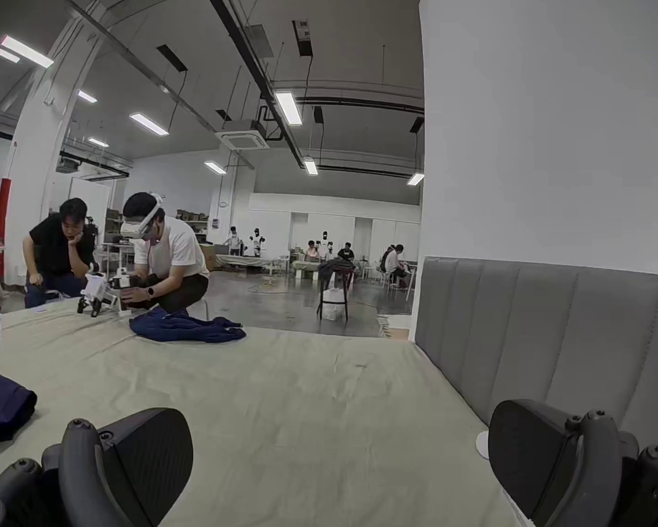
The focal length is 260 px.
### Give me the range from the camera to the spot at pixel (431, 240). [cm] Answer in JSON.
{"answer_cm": 130.9}

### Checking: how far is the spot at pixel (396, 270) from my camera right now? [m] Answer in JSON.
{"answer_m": 6.966}

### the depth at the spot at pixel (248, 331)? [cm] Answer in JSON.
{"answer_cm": 107.5}

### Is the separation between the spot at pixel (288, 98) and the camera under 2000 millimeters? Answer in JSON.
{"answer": false}

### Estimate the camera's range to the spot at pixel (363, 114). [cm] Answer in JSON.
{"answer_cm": 695.9}

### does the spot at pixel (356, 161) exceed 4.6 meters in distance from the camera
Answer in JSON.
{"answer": true}

